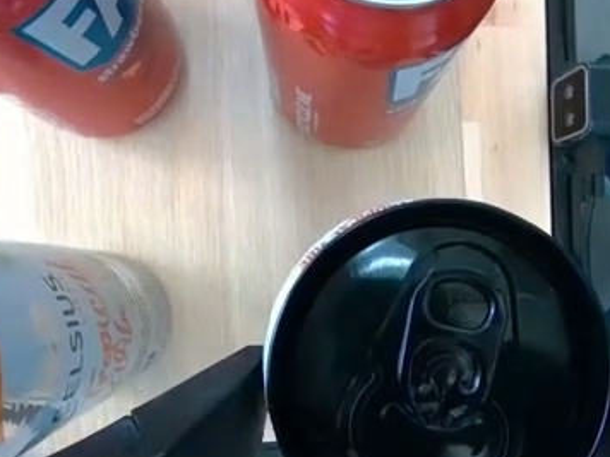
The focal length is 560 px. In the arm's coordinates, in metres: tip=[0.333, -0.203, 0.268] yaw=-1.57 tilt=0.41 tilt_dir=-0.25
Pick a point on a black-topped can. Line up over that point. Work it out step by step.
Black-topped can: at (437, 356)
Where the gripper would land: (426, 371)
Error right in the picture ≈ -0.001 m
Error up in the picture ≈ 0.004 m
Picture right, in the arm's axes = (cos(yaw), sin(yaw)) = (cos(-1.57), sin(-1.57)) = (0.001, -1.000)
Picture up, in the arm's axes = (-sin(yaw), cos(yaw)) = (1.000, 0.001)
Move = error right * picture right + error up * picture up = -0.001 * (0.001, -1.000) + 0.004 * (1.000, 0.001) = (0.004, 0.001) m
Target = tip + move = (0.333, -0.203) + (0.004, 0.001) = (0.337, -0.202) m
Length of the move = sqrt(0.004^2 + 0.001^2) = 0.004 m
Lined up before the move (within 0.02 m)? 0.004 < 0.02, so yes
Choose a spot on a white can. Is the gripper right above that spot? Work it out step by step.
White can: at (16, 327)
Where the gripper would land: (426, 371)
Error right in the picture ≈ -0.081 m
Error up in the picture ≈ 0.009 m
Picture right, in the arm's axes = (cos(yaw), sin(yaw)) = (cos(-1.57), sin(-1.57)) = (0.001, -1.000)
Picture up, in the arm's axes = (-sin(yaw), cos(yaw)) = (1.000, 0.001)
Move = error right * picture right + error up * picture up = -0.081 * (0.001, -1.000) + 0.009 * (1.000, 0.001) = (0.009, 0.081) m
Target = tip + move = (0.333, -0.203) + (0.009, 0.081) = (0.342, -0.122) m
Length of the move = sqrt(0.009^2 + 0.081^2) = 0.081 m
Lined up (within 0.02 m)? 0.081 >= 0.02, so no
